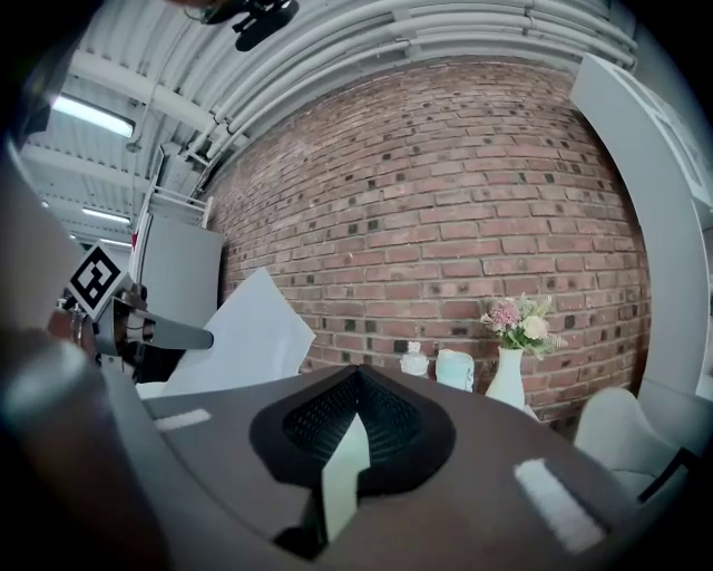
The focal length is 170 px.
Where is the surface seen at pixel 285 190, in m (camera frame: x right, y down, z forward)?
(-0.388, -0.500, 0.798)

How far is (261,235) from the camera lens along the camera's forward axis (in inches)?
33.43

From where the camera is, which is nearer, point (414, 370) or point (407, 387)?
point (407, 387)

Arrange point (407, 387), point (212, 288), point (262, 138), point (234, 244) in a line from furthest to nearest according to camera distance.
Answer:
point (262, 138), point (234, 244), point (212, 288), point (407, 387)

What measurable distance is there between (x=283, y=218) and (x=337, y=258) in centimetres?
41.2

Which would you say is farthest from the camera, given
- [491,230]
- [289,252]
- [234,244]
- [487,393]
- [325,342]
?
[234,244]

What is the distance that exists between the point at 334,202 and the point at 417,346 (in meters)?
0.60

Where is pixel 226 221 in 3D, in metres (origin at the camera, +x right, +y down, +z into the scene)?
(-1.063, -0.501, 1.117)

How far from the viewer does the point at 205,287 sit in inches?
33.90

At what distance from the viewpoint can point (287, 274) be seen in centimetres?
72.2

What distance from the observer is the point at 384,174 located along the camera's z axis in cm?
55.9

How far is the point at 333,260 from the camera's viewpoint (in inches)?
24.46

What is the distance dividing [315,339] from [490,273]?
63.2cm

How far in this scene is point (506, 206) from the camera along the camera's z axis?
0.38m

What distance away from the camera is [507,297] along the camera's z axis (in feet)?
1.22

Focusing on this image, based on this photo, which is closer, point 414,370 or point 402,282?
point 414,370

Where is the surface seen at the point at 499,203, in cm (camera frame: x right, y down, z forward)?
(42.6, -23.9, 38.9)

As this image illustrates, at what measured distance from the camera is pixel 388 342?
50.8 centimetres

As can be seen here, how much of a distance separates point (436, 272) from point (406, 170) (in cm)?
38.2

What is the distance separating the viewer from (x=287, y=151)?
0.85m

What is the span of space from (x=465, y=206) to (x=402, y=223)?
20.3 centimetres

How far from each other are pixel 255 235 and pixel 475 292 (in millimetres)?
1075

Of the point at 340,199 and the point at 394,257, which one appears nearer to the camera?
the point at 394,257
